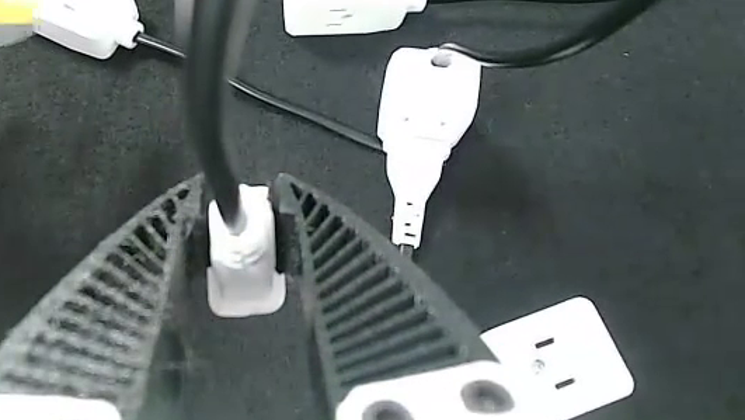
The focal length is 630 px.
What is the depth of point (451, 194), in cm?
22.5
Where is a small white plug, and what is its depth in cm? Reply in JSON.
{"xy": [244, 268], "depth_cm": 12.3}
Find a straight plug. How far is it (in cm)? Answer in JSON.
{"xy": [428, 114], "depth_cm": 20.7}
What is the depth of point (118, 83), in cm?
24.5
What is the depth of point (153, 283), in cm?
10.1
